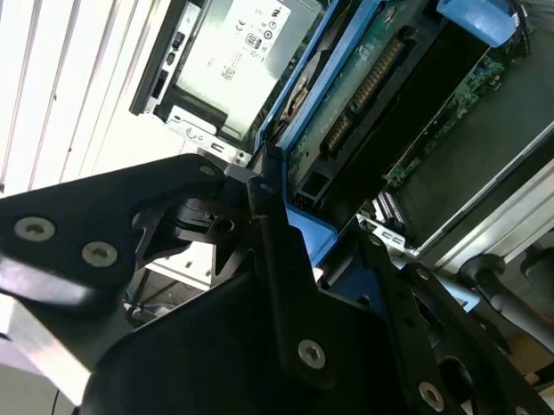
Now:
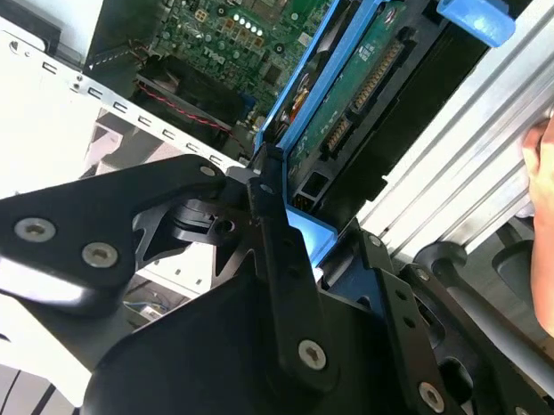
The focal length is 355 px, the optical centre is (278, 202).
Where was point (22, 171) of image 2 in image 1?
hidden
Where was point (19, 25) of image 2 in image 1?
[196, 114]
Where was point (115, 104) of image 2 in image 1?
hidden
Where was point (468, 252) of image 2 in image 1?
[506, 262]
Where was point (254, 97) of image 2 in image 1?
hidden
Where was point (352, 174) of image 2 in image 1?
moved
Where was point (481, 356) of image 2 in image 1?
on the gripper
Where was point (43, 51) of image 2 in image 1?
[213, 133]
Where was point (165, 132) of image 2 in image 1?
hidden
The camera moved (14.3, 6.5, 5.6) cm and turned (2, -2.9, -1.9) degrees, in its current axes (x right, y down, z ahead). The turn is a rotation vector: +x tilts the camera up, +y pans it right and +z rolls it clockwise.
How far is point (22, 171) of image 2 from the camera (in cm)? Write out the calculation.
In image 1: hidden, so can't triangulate
Estimated depth: about 53.3 cm
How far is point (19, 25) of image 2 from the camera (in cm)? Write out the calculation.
In image 1: (196, 114)
Lens distortion: small
With the camera's turn undone = (196, 114) rotated by (-2, 2.9, 1.9) degrees = (218, 126)
Shift in x = 218 - 19 = 199 px
Pixels from centre = 218 - 278 = -60 px
Depth = (focal length * move right - pixels from centre * move ahead) / shift = (355 * 14.3 - (-60) * 5.6) / 199 = (5076.5 - (-336)) / 199 = 5412.5 / 199 = 27.2 cm
